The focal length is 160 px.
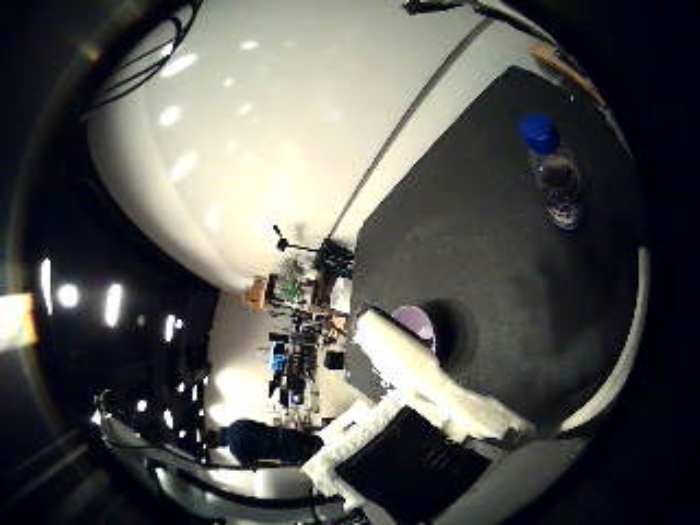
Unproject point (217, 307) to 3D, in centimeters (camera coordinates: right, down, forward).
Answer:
(-493.2, 182.5, 523.1)

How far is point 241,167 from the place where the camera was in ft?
2.464

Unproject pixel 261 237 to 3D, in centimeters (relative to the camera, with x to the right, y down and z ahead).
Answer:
(-79.9, -20.2, 144.6)

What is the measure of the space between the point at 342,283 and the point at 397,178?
2.993ft

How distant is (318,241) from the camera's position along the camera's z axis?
4.531 feet

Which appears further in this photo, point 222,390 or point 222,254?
point 222,390

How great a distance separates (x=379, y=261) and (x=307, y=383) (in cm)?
512.0

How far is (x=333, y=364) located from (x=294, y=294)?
6.087ft

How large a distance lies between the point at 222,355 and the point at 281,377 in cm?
240.6

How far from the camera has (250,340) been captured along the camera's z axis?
513.7cm

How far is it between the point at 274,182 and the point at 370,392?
1086 millimetres

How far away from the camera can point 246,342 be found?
16.566 ft

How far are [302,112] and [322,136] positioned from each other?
129mm

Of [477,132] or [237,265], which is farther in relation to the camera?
[237,265]

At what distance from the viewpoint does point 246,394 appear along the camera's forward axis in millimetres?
4196

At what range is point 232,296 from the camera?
5.594m

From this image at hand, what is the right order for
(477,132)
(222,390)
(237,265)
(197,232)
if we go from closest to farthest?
(477,132) → (197,232) → (237,265) → (222,390)

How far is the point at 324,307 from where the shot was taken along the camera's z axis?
159.0 centimetres

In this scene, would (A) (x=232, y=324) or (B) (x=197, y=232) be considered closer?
(B) (x=197, y=232)

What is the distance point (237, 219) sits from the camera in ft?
4.028

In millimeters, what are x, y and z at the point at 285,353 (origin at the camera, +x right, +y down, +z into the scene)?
(-1932, 2911, 4608)

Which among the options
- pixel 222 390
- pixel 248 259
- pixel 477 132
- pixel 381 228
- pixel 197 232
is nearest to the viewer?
pixel 477 132

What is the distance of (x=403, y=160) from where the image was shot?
2.074ft
